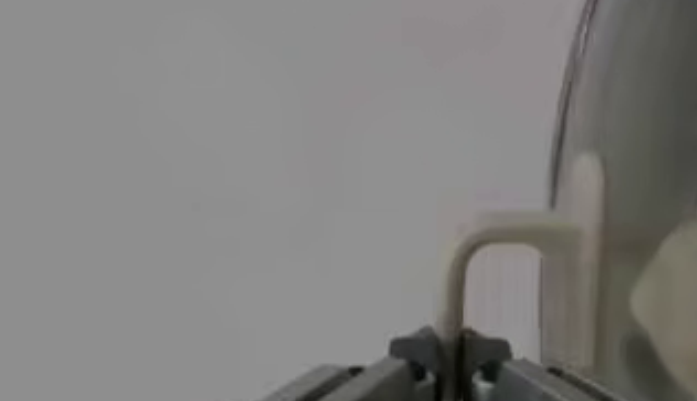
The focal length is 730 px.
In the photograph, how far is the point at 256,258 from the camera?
0.52 meters

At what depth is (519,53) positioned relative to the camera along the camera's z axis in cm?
51.6

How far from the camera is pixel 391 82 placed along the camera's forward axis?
516mm

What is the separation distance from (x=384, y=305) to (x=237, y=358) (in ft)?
0.36

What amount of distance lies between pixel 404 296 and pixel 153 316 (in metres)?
0.18

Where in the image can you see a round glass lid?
(667, 95)

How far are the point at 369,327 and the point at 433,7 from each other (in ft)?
0.76

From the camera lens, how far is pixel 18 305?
0.52 m

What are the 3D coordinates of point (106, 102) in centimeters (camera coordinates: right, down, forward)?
(-16.6, -6.8, 51.7)

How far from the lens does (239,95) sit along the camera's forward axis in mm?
517

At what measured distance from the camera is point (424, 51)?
20.31 inches

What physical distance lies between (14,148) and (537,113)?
0.37 metres

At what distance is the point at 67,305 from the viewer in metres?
0.52

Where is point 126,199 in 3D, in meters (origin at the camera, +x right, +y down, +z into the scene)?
(-0.152, -0.001, 0.518)

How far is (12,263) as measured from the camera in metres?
0.52
